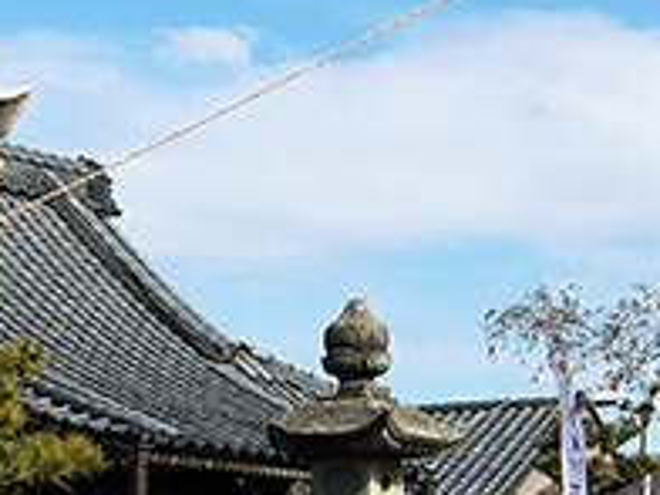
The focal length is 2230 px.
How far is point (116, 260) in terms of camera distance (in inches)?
757

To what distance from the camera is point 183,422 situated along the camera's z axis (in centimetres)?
1528

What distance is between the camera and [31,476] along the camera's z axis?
37.4ft

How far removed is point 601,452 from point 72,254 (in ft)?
15.7

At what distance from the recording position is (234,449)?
15.0m

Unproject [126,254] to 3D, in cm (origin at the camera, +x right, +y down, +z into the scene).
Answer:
(-177, 6, 1945)

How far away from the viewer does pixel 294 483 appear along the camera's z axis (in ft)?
54.7

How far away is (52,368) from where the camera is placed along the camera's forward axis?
50.5 feet

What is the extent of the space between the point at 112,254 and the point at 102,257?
0.30 ft

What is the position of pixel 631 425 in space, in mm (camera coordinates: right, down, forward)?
(2535, 1499, 18816)

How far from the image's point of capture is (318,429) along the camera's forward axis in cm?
946

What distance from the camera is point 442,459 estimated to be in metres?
22.8

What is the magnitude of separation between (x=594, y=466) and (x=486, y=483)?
11.4 feet

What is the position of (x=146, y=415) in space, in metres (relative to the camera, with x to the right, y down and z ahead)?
(-1.21, 1.11, 14.77)

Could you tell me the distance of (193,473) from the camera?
15775mm

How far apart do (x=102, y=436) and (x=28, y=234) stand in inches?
210
